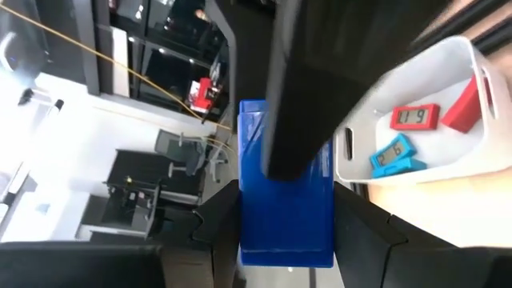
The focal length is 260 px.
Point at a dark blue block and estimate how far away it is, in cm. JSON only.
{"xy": [287, 196], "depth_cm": 9.4}
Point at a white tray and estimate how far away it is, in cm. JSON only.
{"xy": [454, 170], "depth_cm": 27.8}
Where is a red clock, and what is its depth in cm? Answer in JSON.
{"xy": [415, 117], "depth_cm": 36.4}
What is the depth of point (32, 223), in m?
3.363
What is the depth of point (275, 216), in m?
0.094
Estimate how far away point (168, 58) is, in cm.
376.1
